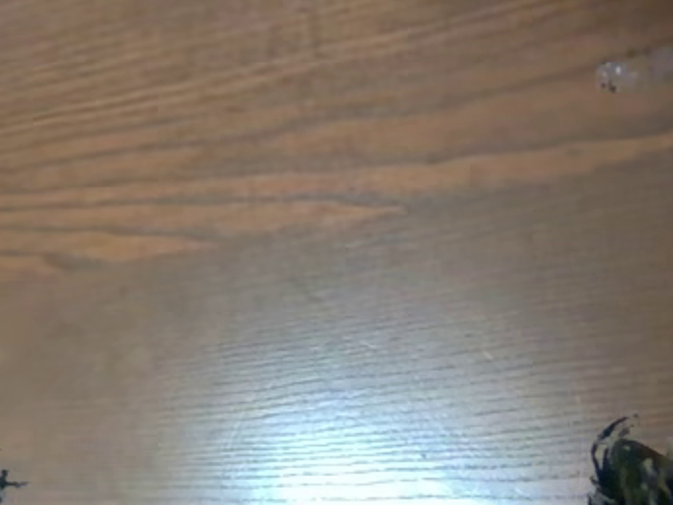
The spot at pixel <10, 53> and the spot at pixel <650, 478>: which of them is farther from the lens?
A. the spot at pixel <650, 478>
B. the spot at pixel <10, 53>
=> B
Compute the norm of the vector from the spot at pixel <650, 478> to the spot at pixel <10, 53>.
A. 10 cm
B. 20 cm
C. 38 cm
=> C
quick q: the spot at pixel <125, 447> under 20 cm from the cam?
A. Yes
B. No
=> B
